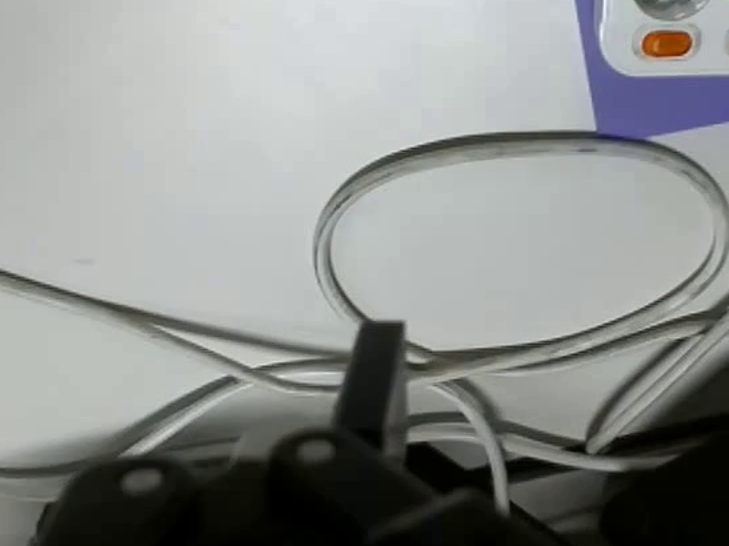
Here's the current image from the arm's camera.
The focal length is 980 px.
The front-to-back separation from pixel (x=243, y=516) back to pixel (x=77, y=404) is 49.6 cm.
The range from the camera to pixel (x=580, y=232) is 52.2 cm.
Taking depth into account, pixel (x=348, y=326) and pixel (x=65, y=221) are 16.1 cm apart.
